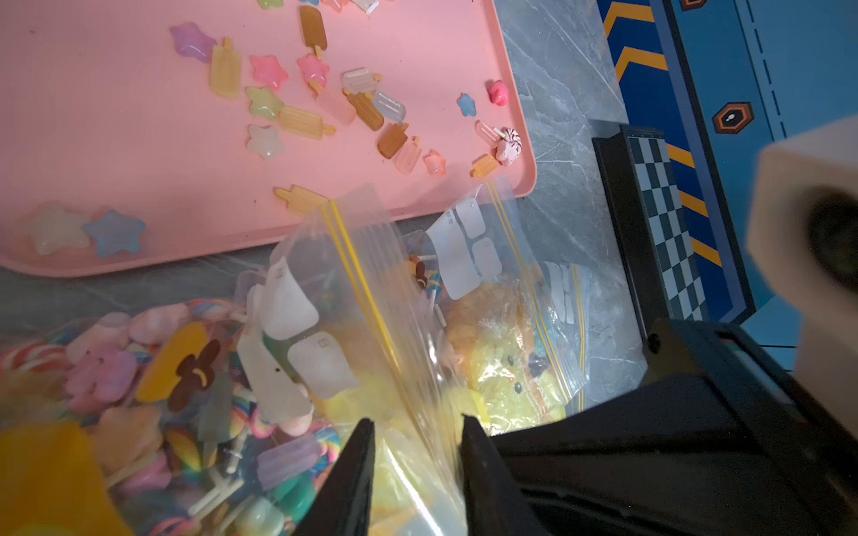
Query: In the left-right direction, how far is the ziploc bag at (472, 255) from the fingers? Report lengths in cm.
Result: 3.7 cm to the right.
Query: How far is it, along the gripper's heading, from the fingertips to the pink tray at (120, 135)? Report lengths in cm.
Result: Approximately 10.0 cm.
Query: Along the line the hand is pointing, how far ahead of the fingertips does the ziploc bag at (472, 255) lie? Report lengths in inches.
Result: Approximately 5.2 in.
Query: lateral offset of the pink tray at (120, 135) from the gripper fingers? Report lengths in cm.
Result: 15.0 cm to the left.
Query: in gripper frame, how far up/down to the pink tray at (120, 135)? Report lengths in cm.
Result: 7.4 cm up.
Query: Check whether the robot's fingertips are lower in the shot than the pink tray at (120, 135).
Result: Yes.
